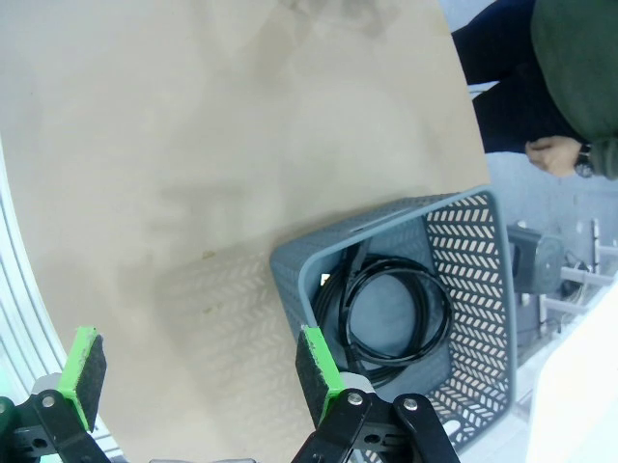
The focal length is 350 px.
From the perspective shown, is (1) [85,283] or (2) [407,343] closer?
(1) [85,283]

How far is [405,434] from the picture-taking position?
87 mm

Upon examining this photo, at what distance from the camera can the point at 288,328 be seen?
0.38 m

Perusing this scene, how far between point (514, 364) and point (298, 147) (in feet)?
1.19

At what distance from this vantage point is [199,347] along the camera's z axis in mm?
350

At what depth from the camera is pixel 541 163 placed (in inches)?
21.36

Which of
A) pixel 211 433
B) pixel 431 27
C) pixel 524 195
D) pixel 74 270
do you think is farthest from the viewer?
pixel 524 195

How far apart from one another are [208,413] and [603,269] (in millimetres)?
2776

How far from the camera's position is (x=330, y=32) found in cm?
36.8

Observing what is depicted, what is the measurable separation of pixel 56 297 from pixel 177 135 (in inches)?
8.38

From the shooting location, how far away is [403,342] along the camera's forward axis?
0.44 m

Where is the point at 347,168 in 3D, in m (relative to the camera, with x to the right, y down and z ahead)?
(0.043, -0.079, 0.389)

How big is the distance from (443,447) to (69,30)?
455 millimetres

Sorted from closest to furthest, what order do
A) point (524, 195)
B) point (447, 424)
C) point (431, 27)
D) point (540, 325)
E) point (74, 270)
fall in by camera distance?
1. point (74, 270)
2. point (447, 424)
3. point (431, 27)
4. point (524, 195)
5. point (540, 325)

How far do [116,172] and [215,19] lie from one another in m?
0.20

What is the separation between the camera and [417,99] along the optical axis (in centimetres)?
41.4

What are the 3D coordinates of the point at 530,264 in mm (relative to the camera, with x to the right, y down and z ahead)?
(893, 108, 1212)

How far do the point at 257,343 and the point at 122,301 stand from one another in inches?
6.03

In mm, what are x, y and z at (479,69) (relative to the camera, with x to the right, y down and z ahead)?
(406, -402, 699)

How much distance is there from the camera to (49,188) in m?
0.28

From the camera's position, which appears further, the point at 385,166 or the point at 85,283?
the point at 385,166

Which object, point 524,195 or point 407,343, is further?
point 524,195

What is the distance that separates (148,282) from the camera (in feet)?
1.07
